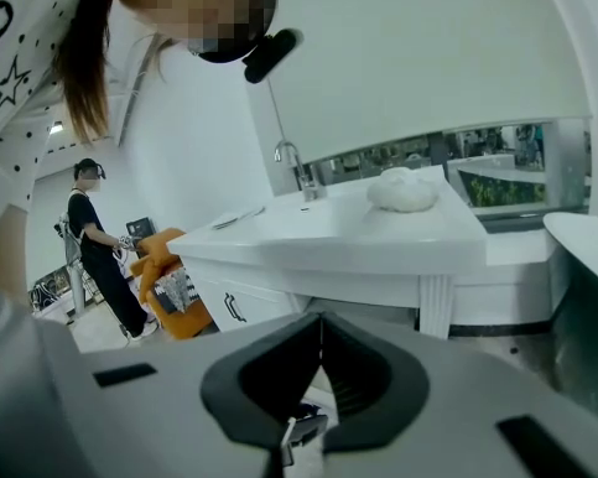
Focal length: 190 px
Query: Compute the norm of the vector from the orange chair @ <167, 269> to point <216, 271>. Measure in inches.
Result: Around 30.8 in
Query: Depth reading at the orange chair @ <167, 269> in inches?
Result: Around 44.2 in
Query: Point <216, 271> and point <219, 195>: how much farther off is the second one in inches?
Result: Around 24.2 in
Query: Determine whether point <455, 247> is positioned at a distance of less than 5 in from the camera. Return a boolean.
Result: False
